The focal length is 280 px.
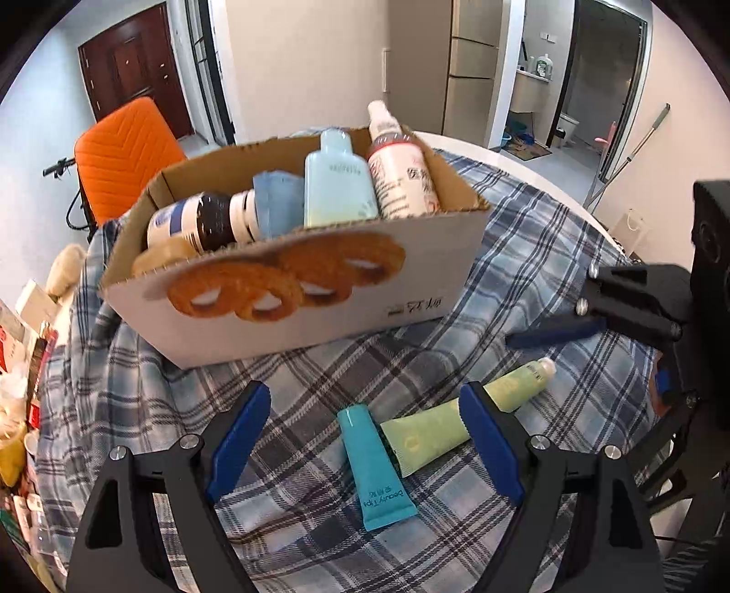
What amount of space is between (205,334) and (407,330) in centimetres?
13.1

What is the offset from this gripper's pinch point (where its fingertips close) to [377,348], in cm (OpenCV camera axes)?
(0.8, -1.0, 4.0)

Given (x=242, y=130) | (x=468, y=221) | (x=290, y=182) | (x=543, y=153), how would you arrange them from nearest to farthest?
(x=468, y=221) → (x=290, y=182) → (x=242, y=130) → (x=543, y=153)

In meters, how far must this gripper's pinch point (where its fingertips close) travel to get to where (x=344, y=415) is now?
0.030

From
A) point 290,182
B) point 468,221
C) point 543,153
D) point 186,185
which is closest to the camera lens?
point 468,221

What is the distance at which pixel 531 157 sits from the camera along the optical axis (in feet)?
6.672

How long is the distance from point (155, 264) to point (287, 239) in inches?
2.96

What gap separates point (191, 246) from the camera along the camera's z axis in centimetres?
13.1

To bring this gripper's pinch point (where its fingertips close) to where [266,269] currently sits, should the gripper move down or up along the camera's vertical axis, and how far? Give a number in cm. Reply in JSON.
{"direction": "up", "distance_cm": 5.2}

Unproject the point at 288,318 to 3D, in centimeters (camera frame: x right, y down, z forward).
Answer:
(-4.3, 0.6, 15.3)

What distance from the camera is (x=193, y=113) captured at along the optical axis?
2.358 metres

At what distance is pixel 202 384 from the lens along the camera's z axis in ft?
0.555

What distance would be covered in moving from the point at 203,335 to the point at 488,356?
0.178 m

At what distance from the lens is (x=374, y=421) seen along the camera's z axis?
153 mm

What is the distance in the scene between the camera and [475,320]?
0.190 metres

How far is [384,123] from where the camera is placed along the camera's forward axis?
0.167 m

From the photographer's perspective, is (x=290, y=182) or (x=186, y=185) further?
(x=186, y=185)

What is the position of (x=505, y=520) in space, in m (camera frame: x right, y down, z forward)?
(0.083, 0.125, 0.114)

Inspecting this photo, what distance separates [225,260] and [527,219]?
0.291 m

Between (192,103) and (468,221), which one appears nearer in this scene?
(468,221)

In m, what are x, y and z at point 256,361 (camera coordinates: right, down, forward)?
(-0.074, 0.037, 0.179)

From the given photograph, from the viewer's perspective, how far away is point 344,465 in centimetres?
13.6

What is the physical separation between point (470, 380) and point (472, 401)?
0.067 metres

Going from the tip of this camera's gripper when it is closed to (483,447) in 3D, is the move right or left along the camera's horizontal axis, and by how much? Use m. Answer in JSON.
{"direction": "right", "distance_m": 0.042}

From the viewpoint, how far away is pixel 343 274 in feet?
0.443

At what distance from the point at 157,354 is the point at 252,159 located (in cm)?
16.3

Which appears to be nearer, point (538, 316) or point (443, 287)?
point (443, 287)
